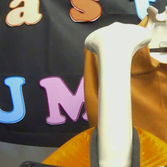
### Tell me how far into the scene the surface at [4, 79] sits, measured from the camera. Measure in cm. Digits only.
85.3

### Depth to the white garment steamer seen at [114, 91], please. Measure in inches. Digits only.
5.2

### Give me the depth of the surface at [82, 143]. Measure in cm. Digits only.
11.7

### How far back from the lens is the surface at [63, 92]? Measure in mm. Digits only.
888

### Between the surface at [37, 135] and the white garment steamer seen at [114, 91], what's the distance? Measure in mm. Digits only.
877

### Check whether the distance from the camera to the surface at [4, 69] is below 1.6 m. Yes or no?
Yes.

